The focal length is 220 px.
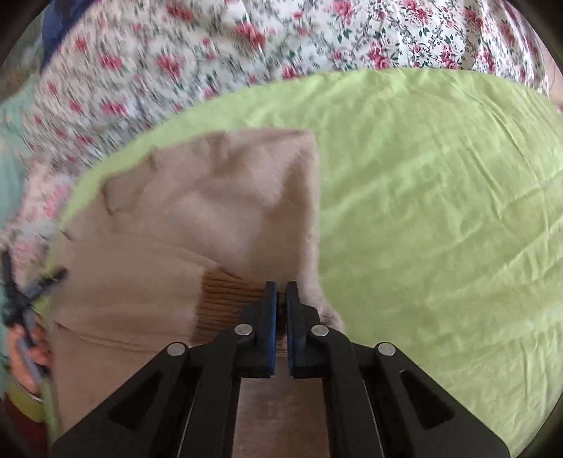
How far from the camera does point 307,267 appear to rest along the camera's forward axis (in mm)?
134

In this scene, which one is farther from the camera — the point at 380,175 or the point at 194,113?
the point at 194,113

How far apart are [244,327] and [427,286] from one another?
0.110m

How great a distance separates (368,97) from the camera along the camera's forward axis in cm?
20.6

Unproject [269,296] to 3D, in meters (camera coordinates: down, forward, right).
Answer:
(0.031, 0.100, -0.005)

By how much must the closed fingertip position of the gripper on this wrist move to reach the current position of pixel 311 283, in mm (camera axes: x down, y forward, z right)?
(-5, 0, 18)

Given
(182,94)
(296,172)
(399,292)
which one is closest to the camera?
(399,292)

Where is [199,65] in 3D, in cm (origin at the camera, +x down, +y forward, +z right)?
(-26.5, 24.6, -12.7)

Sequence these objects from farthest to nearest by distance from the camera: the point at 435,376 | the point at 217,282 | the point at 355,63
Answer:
1. the point at 355,63
2. the point at 217,282
3. the point at 435,376

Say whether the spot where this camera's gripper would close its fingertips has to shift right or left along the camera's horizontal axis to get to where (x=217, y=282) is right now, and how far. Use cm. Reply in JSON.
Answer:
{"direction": "left", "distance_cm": 4.4}

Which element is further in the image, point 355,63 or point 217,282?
point 355,63

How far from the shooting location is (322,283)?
14.2cm

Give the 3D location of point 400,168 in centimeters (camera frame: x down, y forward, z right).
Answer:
(-5.4, 15.4, 10.1)

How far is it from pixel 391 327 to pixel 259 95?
0.315m

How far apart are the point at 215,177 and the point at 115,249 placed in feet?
0.443

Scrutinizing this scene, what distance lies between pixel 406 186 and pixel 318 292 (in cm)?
10.7

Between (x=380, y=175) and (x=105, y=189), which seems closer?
(x=380, y=175)

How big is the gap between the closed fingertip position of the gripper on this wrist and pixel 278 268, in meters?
0.017

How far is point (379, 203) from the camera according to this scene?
0.494 feet

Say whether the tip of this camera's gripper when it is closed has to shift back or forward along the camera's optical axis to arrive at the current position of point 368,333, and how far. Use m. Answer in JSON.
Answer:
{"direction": "back", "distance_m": 0.020}

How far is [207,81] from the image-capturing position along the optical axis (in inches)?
10.84

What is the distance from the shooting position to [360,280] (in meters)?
0.130

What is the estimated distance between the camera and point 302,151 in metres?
0.177

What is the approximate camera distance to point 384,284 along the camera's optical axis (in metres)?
0.122

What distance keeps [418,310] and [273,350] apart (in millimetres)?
92

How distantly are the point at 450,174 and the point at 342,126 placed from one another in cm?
11.5

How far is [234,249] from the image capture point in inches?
6.15
